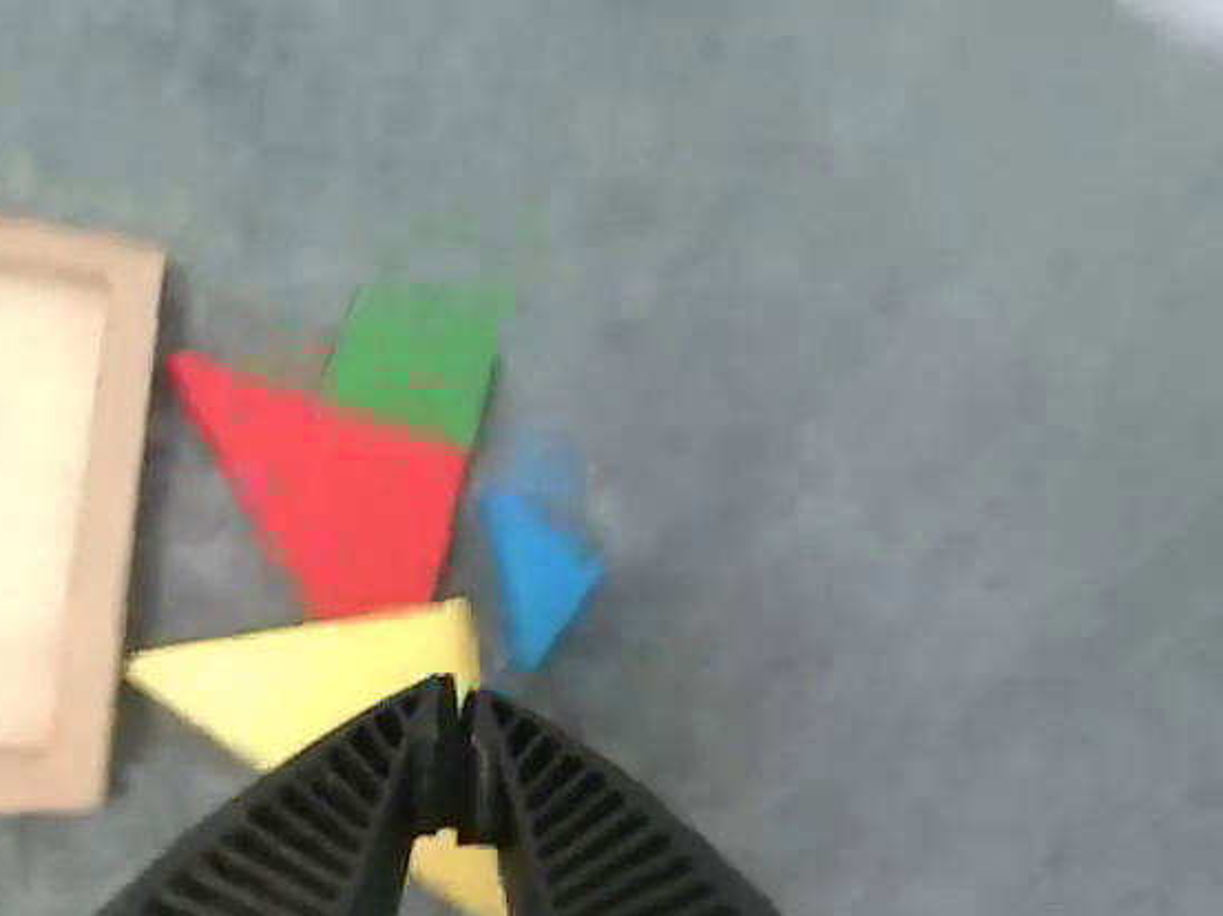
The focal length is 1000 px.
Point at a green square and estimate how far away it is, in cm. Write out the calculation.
Pixel: (416, 357)
Edges: (338, 331), (496, 373)
Apparent size = √((496 − 338)² + (373 − 331)²) = 163 px
Real size ≈ 4.0 cm
Distance = focal length × real size / apparent size = 1000 × 4.0 / 163 = 24.5 cm
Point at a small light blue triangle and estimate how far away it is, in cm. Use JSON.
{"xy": [536, 565], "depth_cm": 23.0}
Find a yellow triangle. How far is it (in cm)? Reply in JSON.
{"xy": [306, 675], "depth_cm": 20.5}
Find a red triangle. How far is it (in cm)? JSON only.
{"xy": [341, 490], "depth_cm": 22.2}
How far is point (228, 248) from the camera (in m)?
0.235
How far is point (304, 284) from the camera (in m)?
0.239
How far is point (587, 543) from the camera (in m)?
0.244
